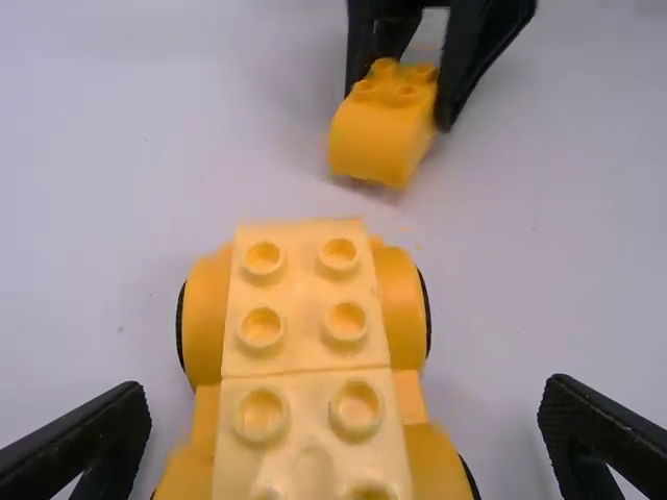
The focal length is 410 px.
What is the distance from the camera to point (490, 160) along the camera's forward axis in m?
0.176

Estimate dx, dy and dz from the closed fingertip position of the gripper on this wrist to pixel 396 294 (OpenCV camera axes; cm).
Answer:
(1.2, -2.5, 0.0)

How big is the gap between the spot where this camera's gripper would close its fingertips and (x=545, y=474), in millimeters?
56

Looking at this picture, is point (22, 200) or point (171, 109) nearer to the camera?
point (22, 200)

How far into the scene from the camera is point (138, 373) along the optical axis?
0.114 m

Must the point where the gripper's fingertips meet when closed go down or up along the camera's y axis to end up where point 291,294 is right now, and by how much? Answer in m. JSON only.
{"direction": "up", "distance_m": 0.026}

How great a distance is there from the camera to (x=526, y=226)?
15.3cm

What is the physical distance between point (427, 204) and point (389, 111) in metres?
0.038

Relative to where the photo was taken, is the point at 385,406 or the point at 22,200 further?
the point at 22,200

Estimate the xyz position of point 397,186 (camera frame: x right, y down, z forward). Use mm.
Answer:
(20, -25, 150)

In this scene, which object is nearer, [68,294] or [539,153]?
[68,294]

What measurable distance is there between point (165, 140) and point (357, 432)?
156 mm

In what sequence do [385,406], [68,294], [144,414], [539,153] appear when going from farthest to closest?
[539,153]
[68,294]
[144,414]
[385,406]

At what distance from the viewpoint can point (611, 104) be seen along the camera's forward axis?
20.7 cm

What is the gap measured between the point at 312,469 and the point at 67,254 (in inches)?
4.73

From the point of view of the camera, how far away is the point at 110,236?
0.469 ft

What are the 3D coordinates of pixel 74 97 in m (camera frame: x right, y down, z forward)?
(-0.129, -0.075, 0.193)

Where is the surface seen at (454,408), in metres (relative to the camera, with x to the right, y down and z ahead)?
(0.031, 0.043, 0.111)

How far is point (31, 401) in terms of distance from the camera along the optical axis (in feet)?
0.355

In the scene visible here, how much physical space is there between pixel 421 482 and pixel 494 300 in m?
0.076

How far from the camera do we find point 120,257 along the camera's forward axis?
0.138 metres

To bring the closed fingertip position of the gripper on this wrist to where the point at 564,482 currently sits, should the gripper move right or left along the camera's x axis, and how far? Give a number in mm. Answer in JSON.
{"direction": "right", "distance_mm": 47}

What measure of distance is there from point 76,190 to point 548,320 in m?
0.177

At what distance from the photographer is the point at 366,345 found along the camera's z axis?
79mm

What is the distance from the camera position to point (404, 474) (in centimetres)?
6.5

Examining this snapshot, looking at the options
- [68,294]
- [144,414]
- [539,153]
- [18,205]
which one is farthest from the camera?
[539,153]
